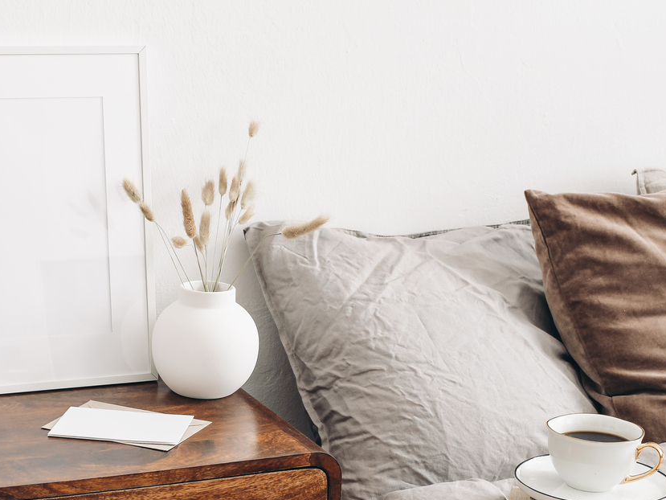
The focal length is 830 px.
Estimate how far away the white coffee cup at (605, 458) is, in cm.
95.0
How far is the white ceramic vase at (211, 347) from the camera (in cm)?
117.1
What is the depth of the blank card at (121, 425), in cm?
106.7
